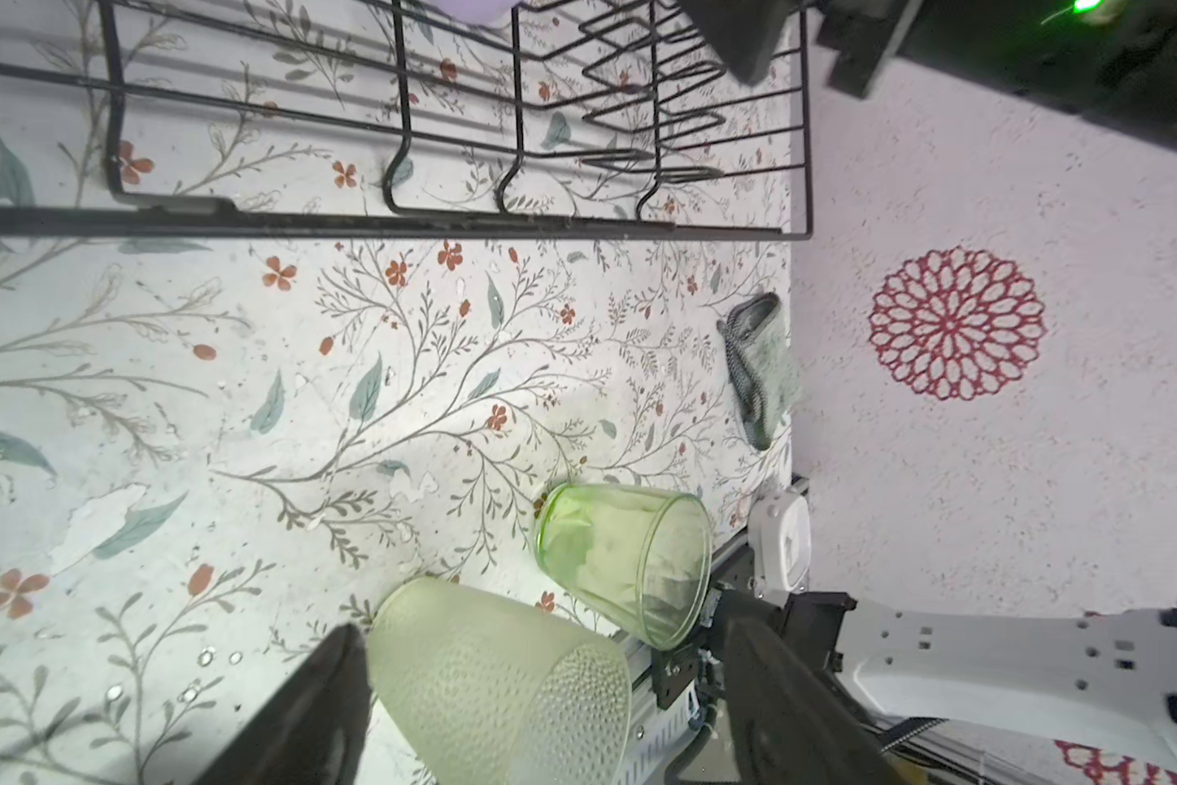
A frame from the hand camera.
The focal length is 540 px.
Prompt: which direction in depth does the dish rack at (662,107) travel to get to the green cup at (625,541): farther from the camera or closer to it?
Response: closer

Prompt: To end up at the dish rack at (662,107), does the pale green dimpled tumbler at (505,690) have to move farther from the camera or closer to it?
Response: farther

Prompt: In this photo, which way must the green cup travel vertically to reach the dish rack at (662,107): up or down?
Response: up

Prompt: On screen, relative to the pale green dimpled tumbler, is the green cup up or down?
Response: up

